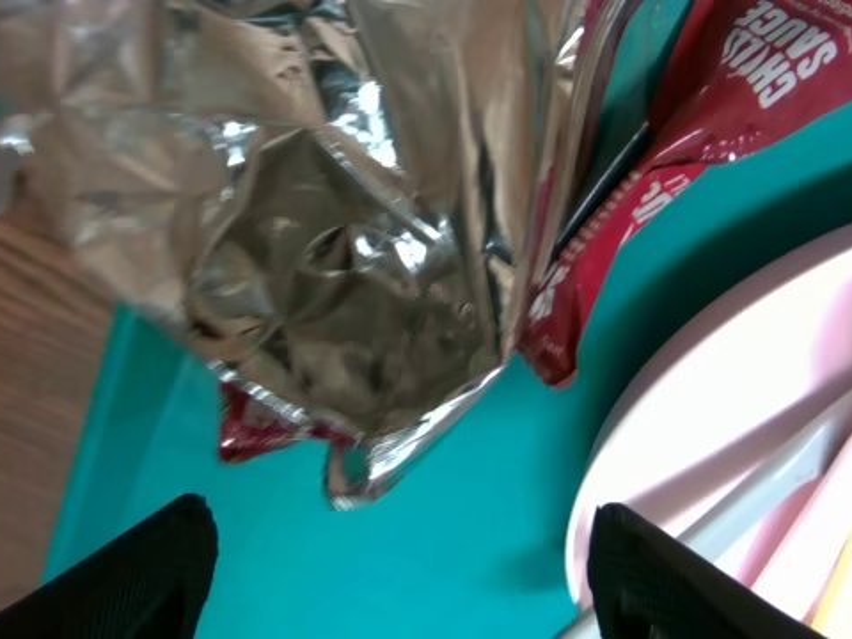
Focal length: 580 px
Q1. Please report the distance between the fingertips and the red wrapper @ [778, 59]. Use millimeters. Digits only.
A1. 98

